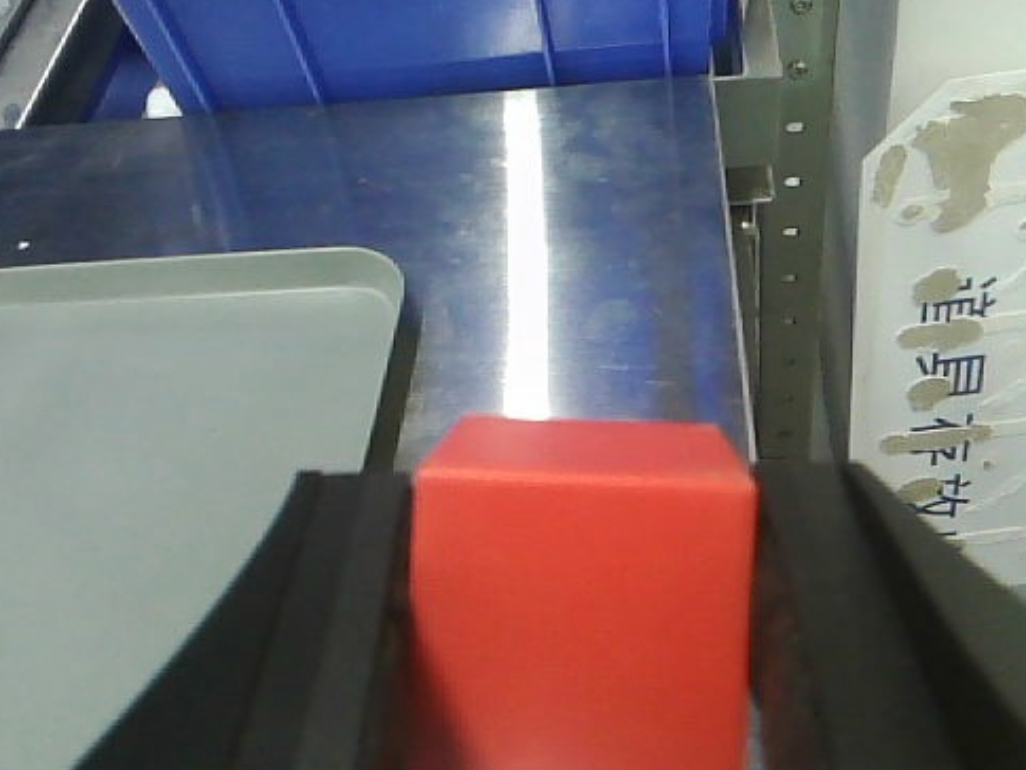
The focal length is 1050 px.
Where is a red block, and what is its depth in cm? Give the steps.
Pixel: (580, 580)
Edges: (412, 606), (748, 612)
Span in the image = √((748 - 412)² + (612 - 606)²) = 336 px
Physical span ≈ 3.2 cm
Distance = focal length · physical span / span in the image = 1050 · 3.2 / 336 = 10.0 cm
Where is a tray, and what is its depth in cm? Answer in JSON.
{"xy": [108, 417], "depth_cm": 42.5}
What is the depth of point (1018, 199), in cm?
86.9
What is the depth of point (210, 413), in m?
0.418
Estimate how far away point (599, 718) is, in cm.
10.1
